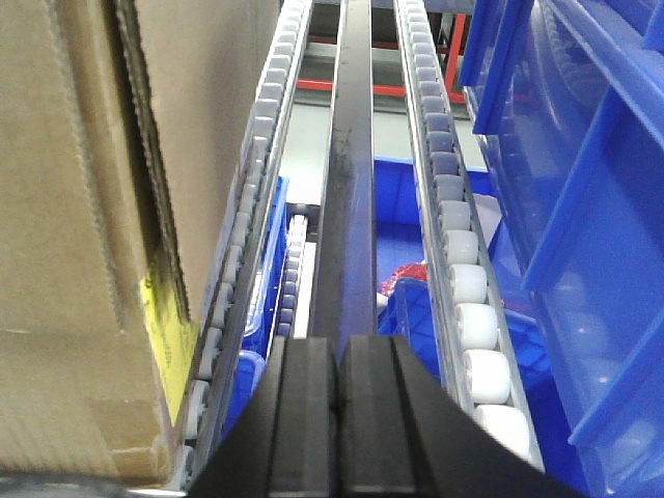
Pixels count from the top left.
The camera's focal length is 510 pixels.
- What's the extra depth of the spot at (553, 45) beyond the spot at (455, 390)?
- 0.051 m
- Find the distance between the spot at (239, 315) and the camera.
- 0.349 m
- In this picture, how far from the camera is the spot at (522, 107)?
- 0.397 m
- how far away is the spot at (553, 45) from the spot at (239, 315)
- 0.274 m
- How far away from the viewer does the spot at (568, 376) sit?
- 0.291 m
